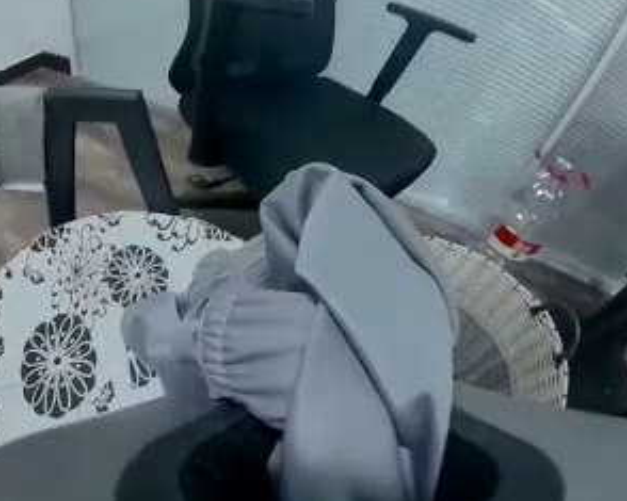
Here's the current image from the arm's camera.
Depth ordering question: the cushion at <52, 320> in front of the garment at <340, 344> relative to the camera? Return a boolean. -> false
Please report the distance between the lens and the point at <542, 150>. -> 88.6 cm
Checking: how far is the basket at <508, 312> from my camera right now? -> 60.5 cm
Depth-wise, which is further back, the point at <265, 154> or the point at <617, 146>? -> the point at <617, 146>
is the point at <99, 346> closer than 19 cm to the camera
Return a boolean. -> false
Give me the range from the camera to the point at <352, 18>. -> 92.2 cm
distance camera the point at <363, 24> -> 92.7 cm
